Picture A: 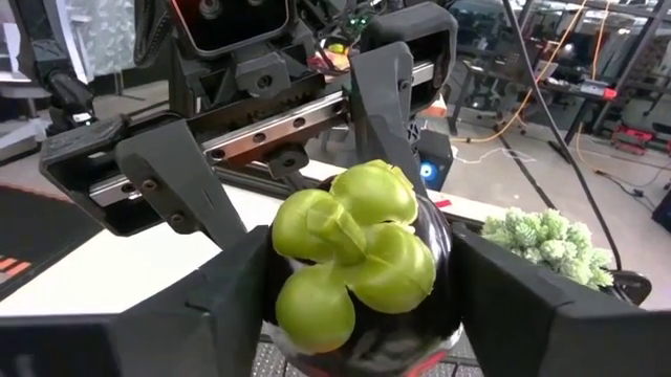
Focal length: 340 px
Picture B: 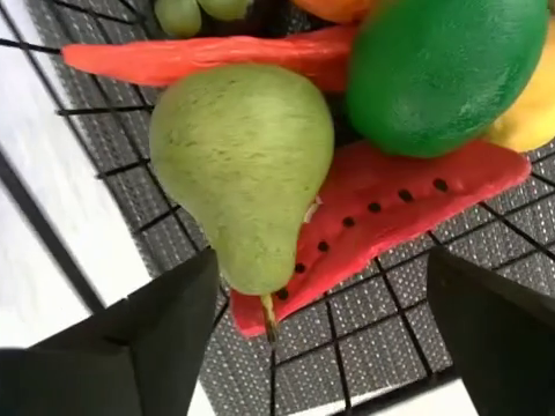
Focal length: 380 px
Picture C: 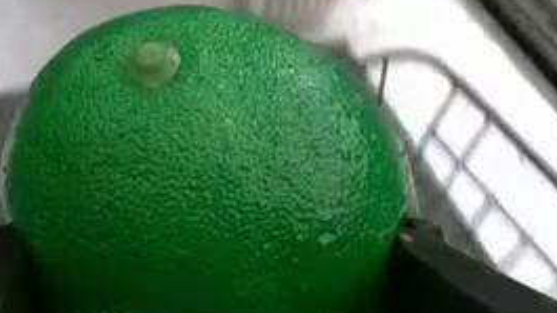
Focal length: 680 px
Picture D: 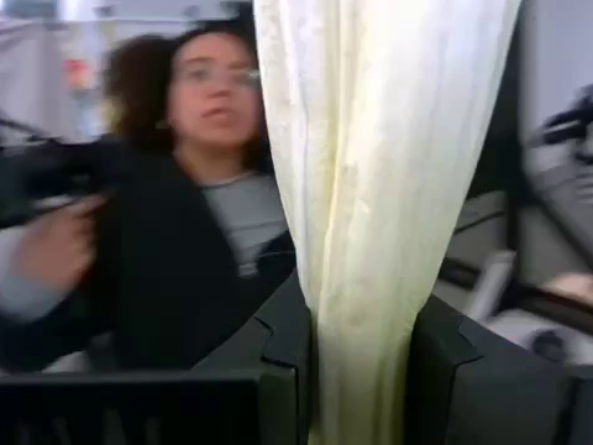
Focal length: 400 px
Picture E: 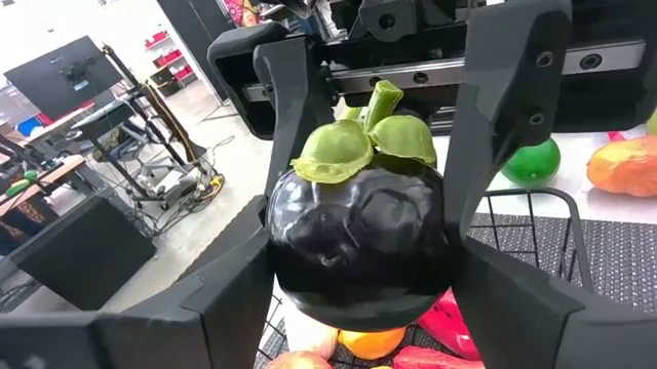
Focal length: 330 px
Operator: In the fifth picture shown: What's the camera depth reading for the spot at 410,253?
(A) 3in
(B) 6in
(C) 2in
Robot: A
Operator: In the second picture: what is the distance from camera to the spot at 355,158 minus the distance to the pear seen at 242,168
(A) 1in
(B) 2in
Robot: B
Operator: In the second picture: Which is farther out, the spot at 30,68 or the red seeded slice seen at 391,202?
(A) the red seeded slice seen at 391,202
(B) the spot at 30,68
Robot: B
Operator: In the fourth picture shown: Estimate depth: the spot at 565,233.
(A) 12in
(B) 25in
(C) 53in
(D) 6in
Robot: B
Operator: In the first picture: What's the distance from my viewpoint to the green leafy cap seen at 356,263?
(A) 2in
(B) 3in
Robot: B
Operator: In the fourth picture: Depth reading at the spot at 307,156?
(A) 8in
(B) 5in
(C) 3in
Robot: C
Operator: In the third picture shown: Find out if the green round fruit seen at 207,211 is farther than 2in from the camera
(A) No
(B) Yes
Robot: B
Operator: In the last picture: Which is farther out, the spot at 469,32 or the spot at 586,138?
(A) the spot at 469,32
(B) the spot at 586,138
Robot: B
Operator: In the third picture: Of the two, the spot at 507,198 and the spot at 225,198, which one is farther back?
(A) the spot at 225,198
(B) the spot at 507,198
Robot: B
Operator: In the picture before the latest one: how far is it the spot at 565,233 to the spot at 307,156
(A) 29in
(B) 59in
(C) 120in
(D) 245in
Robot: A
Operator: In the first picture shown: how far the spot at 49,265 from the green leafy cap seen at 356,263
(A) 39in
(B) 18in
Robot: B
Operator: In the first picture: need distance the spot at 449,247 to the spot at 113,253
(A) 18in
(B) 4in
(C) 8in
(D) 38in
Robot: A
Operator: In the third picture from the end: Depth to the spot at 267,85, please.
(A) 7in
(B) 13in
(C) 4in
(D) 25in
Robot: C
